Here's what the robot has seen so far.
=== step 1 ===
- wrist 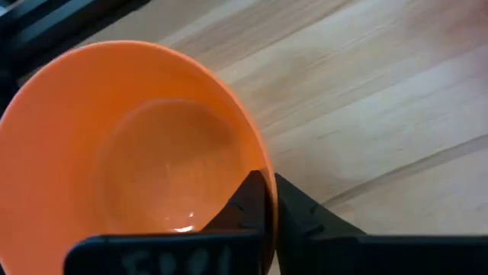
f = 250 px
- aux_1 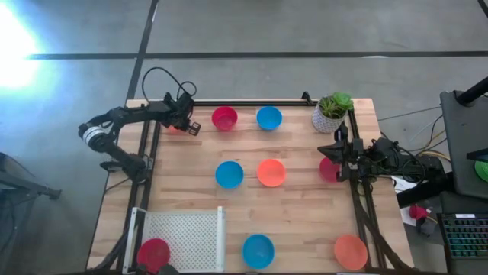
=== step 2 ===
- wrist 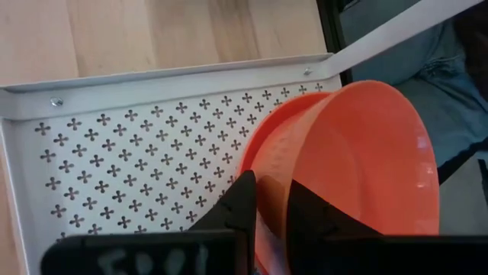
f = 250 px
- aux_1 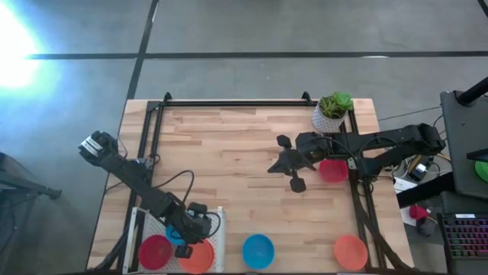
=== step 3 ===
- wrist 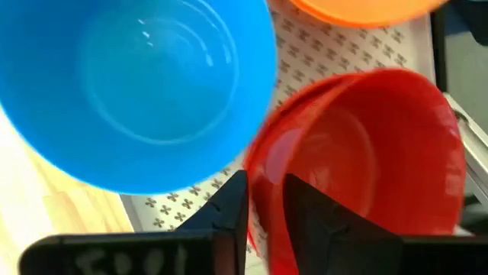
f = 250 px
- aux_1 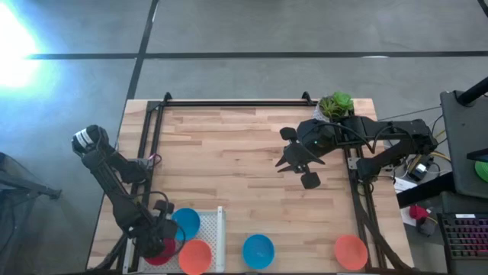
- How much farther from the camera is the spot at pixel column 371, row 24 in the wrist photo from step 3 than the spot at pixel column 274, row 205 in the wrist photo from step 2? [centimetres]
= 2.2
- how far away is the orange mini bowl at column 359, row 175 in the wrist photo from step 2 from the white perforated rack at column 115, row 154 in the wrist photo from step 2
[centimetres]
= 14.8
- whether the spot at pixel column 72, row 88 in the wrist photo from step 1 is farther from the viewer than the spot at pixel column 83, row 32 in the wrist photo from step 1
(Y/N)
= N
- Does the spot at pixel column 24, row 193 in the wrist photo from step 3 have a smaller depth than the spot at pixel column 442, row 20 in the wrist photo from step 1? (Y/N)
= N
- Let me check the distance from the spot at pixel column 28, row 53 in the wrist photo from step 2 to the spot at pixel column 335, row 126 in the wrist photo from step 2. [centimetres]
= 18.0
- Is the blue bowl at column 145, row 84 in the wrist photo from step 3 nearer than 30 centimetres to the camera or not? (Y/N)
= Y
